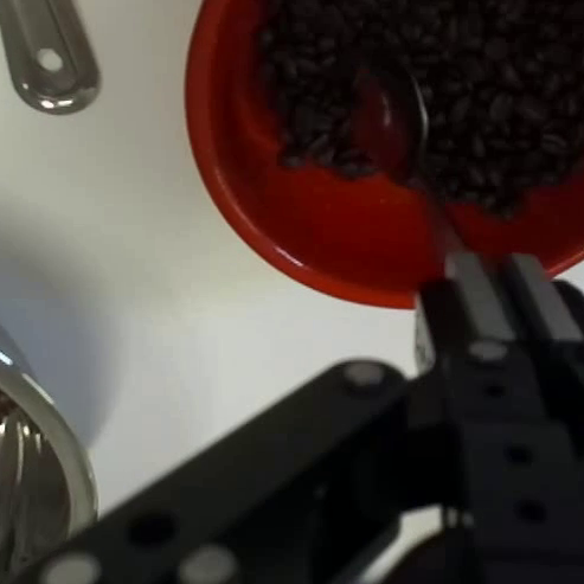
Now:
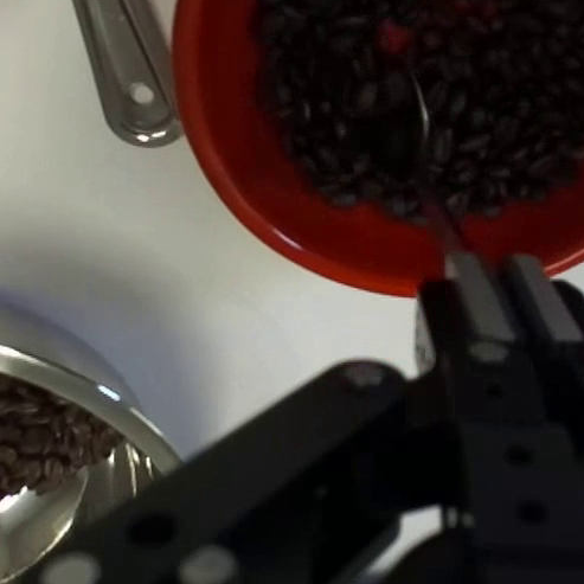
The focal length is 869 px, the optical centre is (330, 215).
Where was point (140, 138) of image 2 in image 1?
[45, 104]
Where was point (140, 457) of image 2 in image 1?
[30, 427]
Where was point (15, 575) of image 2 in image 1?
out of view
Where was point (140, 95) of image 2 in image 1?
[48, 61]
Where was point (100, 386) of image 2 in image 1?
out of view
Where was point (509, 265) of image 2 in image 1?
on the gripper
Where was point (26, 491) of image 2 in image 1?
out of view
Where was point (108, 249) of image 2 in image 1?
[9, 214]
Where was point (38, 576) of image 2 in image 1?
on the gripper
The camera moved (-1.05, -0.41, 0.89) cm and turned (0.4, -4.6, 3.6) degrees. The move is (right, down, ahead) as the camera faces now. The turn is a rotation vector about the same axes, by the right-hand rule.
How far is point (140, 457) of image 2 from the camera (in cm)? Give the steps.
In image 1: (30, 427)
Lens distortion: small
Corrected for the turn = (30, 427) rotated by (-0.4, 4.6, -3.6) degrees = (119, 444)
Disparity in x = 119 − 140 = -21 px
Pixels from centre = 119 − 330 = -211 px
Depth = (focal length × move right − pixels from centre × move ahead) / disparity = (869 × (-1.05) − (-211) × 0.89) / (-21) = (-912.45 − (-187.79)) / (-21) = -724.66 / (-21) = 34.5 cm
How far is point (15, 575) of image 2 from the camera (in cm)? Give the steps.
In image 1: out of view, so can't triangulate
Estimated depth ≈ 32.4 cm
